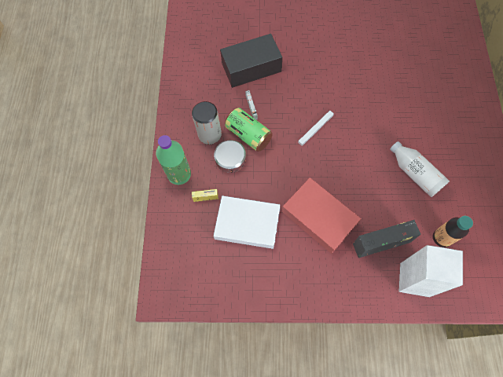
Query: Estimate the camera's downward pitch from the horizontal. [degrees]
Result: around 68°
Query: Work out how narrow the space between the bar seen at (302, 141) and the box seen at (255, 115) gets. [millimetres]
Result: around 136 mm
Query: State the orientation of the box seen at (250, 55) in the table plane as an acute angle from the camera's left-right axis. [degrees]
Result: around 20°
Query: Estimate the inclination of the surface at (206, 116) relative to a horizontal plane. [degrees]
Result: around 1°
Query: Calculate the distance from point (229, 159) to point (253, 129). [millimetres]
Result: around 102 mm
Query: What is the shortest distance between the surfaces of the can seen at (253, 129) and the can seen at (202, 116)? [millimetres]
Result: around 13 mm
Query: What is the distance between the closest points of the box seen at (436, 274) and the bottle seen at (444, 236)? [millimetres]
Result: around 64 mm
